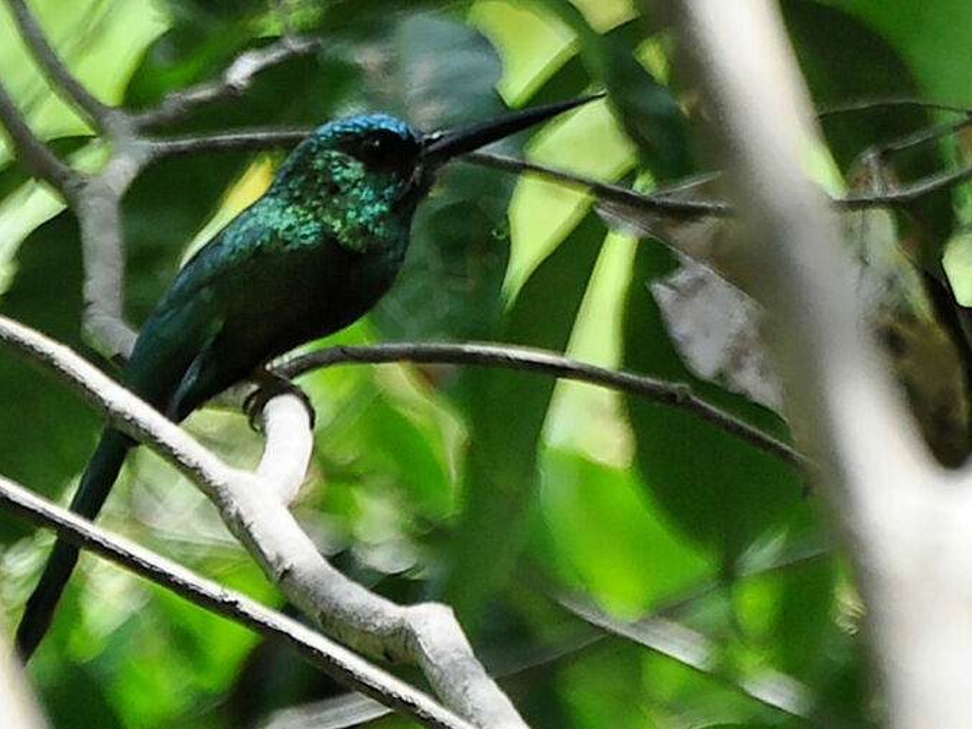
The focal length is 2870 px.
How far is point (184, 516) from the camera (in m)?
0.785
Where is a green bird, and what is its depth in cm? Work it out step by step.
Pixel: (278, 285)
Endpoints: (16, 644), (588, 94)
Apparent span = √((588 − 16)² + (644 − 94)²) = 794 px
Actual span ≈ 20.3 cm
Depth = focal length × actual span ÷ apparent span = 2870 × 20.3 ÷ 794 = 73.4 cm
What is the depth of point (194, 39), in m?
0.659
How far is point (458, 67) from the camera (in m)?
0.598
